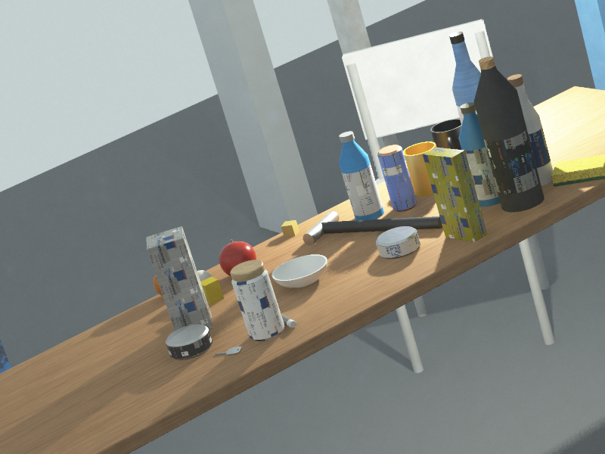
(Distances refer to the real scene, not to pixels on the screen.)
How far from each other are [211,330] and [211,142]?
14.167ft

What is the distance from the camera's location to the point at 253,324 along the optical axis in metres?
3.26

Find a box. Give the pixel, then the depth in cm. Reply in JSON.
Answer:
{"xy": [178, 279], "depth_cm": 336.4}

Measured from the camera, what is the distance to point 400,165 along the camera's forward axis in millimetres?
3663

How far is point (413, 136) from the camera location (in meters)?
6.96

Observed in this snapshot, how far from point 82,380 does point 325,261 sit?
53.5 cm

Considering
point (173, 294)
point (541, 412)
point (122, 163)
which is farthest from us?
point (122, 163)

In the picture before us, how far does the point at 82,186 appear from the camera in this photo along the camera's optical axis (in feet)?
24.98

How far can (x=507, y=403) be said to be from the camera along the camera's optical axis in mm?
4669

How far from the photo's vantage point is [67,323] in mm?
6139

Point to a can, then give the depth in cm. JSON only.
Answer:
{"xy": [189, 342], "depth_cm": 328.6}

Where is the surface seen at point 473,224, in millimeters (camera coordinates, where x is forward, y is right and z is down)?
(3423, 332, -5)

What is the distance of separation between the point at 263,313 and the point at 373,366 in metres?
1.90

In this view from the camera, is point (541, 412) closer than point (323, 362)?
Yes

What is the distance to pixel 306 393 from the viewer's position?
5.07 metres

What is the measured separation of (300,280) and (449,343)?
1.75 meters

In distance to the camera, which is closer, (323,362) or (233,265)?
(233,265)

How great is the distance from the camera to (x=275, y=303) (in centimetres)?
327.1

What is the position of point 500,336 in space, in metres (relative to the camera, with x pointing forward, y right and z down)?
(5.061, 0.570, 0.315)
